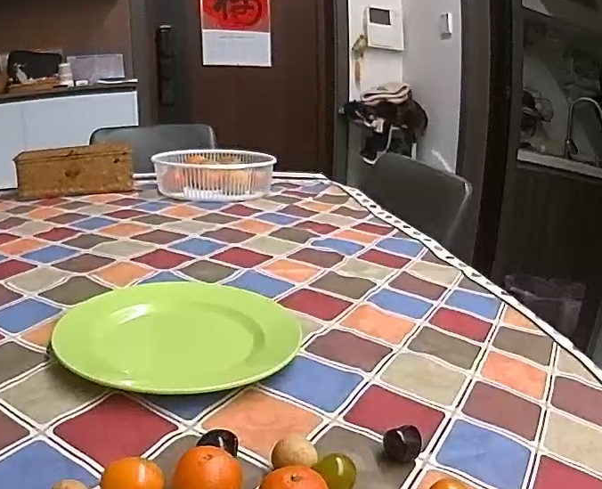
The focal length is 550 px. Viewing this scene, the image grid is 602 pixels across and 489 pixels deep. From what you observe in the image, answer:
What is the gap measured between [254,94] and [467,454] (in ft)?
8.091

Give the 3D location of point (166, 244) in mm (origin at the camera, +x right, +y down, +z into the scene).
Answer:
(-192, -1, 772)

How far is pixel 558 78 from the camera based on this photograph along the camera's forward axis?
108.78 inches

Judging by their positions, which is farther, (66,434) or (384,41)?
(384,41)

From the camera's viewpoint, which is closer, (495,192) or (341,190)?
(341,190)

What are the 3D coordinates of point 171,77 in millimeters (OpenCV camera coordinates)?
(-566, -821, 2512)

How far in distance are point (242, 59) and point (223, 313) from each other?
2278 mm

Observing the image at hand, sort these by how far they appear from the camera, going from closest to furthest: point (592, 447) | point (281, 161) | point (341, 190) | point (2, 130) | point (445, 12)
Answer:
point (592, 447) < point (341, 190) < point (2, 130) < point (445, 12) < point (281, 161)

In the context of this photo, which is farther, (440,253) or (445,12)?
(445,12)

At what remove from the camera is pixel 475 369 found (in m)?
0.493

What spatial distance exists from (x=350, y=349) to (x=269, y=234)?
378 millimetres

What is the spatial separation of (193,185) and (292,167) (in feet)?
5.714

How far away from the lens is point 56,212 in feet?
3.117

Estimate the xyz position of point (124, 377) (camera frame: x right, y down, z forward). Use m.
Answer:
(-0.133, 0.100, 0.390)

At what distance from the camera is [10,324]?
1.610ft

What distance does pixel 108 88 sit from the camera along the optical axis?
2.039m

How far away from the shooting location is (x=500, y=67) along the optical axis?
81.09 inches

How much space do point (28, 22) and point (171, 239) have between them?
187.7cm

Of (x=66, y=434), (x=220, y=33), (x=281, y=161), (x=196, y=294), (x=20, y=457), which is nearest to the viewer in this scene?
(x=20, y=457)

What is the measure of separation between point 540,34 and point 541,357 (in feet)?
8.949

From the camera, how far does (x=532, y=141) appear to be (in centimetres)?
259.5

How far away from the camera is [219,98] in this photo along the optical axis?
8.537 ft

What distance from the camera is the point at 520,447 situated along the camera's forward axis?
379 mm
